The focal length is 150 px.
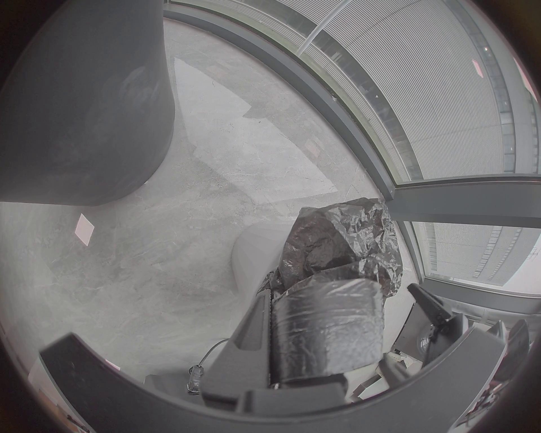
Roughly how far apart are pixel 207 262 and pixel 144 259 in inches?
5.75

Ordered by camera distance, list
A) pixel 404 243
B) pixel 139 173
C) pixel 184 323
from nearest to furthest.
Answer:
pixel 139 173 → pixel 184 323 → pixel 404 243

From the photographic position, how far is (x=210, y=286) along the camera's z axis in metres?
0.316

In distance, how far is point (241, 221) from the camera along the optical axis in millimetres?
340

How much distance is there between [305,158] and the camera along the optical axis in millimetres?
398

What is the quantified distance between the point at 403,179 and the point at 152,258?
3.129 feet

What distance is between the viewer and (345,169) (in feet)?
1.529

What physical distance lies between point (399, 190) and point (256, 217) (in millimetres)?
680

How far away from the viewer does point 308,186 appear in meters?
0.406

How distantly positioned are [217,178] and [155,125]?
0.166 meters

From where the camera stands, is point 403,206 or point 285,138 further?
point 403,206

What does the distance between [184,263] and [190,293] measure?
7.7 cm

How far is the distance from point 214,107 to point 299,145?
24.6cm

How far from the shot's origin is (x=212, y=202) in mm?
312

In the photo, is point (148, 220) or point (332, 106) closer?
point (148, 220)

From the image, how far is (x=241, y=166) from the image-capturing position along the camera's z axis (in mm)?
331

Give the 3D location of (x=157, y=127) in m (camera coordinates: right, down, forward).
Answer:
(-0.182, -0.144, 0.176)

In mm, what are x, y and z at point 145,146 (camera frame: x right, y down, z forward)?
(-196, -110, 171)

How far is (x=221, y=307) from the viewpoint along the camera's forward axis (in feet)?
1.071

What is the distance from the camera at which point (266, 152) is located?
0.352 m

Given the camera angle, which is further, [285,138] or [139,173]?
[285,138]

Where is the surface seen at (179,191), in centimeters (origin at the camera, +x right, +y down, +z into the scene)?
(-19.8, -5.5, 28.4)

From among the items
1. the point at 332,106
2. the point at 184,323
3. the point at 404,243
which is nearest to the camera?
the point at 184,323
